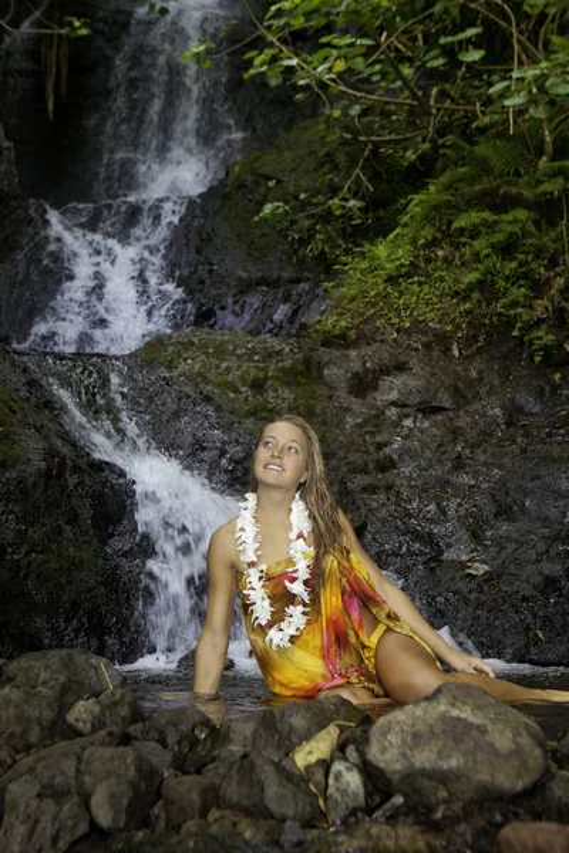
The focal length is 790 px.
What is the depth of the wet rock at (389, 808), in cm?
214.6
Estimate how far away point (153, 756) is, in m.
2.398
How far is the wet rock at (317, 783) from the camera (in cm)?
227.7
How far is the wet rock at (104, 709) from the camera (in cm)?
261.9
